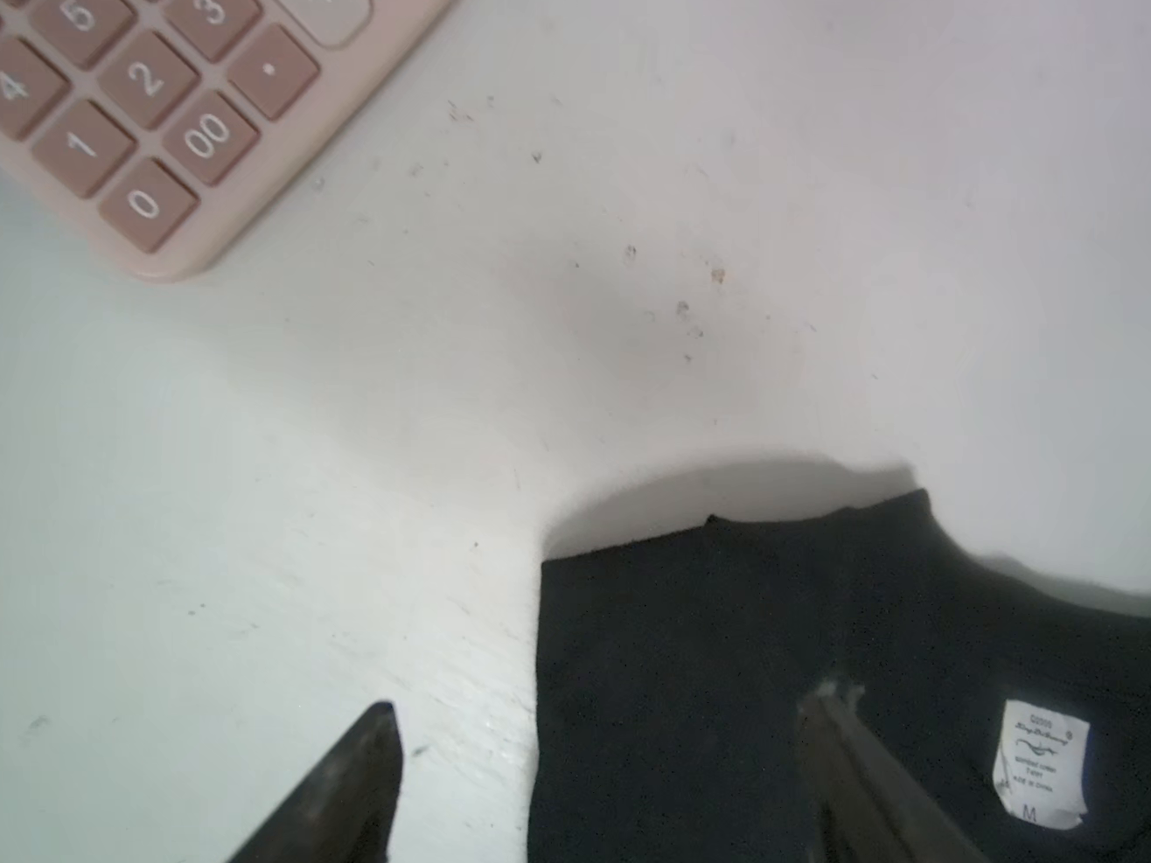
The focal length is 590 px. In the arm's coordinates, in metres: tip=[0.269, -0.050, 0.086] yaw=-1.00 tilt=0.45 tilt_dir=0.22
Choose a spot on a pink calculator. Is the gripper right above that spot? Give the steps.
Pink calculator: at (126, 58)
Where the gripper would land: (565, 561)
Gap right in the picture ~ -0.103 m
Gap up in the picture ~ 0.122 m
Picture right, in the arm's axes = (cos(yaw), sin(yaw)) = (cos(-1.00), sin(-1.00)) = (0.540, -0.841)
Picture up, in the arm's axes = (-sin(yaw), cos(yaw)) = (0.841, 0.540)
Move = gap right * picture right + gap up * picture up = -0.103 * (0.540, -0.841) + 0.122 * (0.841, 0.540) = (0.047, 0.153) m
Goal = tip + move = (0.269, -0.050) + (0.047, 0.153) = (0.316, 0.103) m
Distance to move = sqrt(0.047**2 + 0.153**2) = 0.160 m
Lined up (within 0.02 m)? 0.160 >= 0.02, so no
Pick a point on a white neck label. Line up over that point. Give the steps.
White neck label: at (1042, 762)
Where the gripper would land: (565, 561)
Gap right in the picture ~ 0.158 m
Gap up in the picture ~ -0.071 m
Picture right, in the arm's axes = (cos(yaw), sin(yaw)) = (cos(-1.00), sin(-1.00)) = (0.540, -0.841)
Picture up, in the arm's axes = (-sin(yaw), cos(yaw)) = (0.841, 0.540)
Move = gap right * picture right + gap up * picture up = 0.158 * (0.540, -0.841) + (-0.071) * (0.841, 0.540) = (0.026, -0.171) m
Goal = tip + move = (0.269, -0.050) + (0.026, -0.171) = (0.295, -0.221) m
Distance to move = sqrt(0.026**2 + (-0.171)**2) = 0.173 m
Lined up before the move (within 0.02 m)? 0.173 >= 0.02, so no
